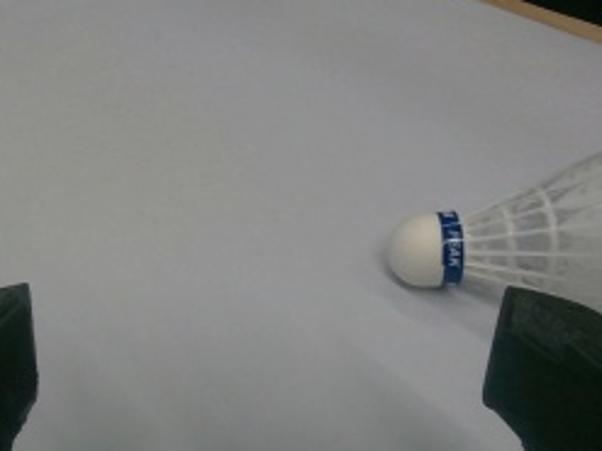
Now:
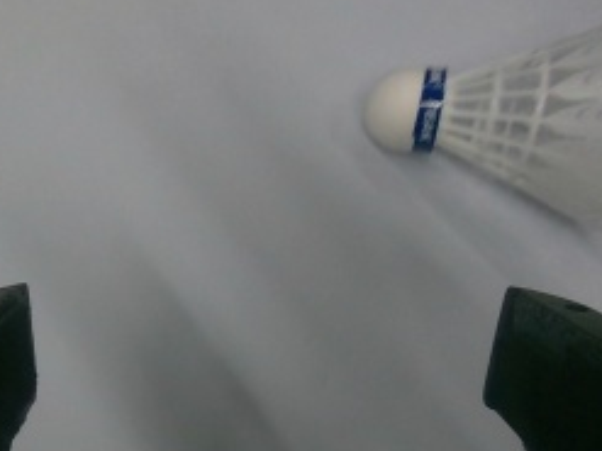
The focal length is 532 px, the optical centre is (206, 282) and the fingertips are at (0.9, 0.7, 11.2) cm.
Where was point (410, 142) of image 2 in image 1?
[440, 272]
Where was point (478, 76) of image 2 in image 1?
[486, 215]
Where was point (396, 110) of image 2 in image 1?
[418, 249]
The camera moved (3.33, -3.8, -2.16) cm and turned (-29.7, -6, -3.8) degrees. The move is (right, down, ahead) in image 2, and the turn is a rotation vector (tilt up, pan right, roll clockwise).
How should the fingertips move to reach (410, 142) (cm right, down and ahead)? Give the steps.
Same point in image 1: (440, 272)
Lens distortion: small
Corrected for the turn = (440, 272) rotated by (29.7, 6, 3.8) degrees = (566, -22)
Shift in y = -22 - 142 = -164 px
Pixels from centre = -22 - 282 = -304 px
Depth = (focal length * move down - pixels from centre * move ahead) / shift = (532 * (-3.8) - (-304) * (-2.16)) / (-164) = (-2021.6 - 656.64) / (-164) = -2678.24 / (-164) = 16.3 cm
Right of the camera = (x - centre x) * depth / focal length = (410 - 206) * 16.3 / 532 = 6.3 cm
Down from the camera = (y - centre y) * depth / focal length = (142 - 282) * 16.3 / 532 = -4.3 cm
Offset = (right, down, depth) - fingertips = (6.3, -4.3, 16.3) - (0.9, 0.7, 11.2) = (5.4, -5.0, 5.1) cm
Would closing now pinch that exact spot? no
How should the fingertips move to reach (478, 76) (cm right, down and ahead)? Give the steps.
Same point in image 1: (486, 215)
Lens distortion: small
Corrected for the turn = (486, 215) rotated by (29.7, 6, 3.8) degrees = (658, -106)
Shift in y = -106 - 76 = -182 px
Pixels from centre = -106 - 282 = -388 px
Depth = (focal length * move down - pixels from centre * move ahead) / shift = (532 * (-3.8) - (-388) * (-2.16)) / (-182) = (-2021.6 - 838.08) / (-182) = -2859.68 / (-182) = 15.7 cm
Right of the camera = (x - centre x) * depth / focal length = (478 - 206) * 15.7 / 532 = 8.0 cm
Down from the camera = (y - centre y) * depth / focal length = (76 - 282) * 15.7 / 532 = -6.1 cm
Offset = (right, down, depth) - fingertips = (8.0, -6.1, 15.7) - (0.9, 0.7, 11.2) = (7.1, -6.8, 4.5) cm
Would closing now pinch that exact spot? no
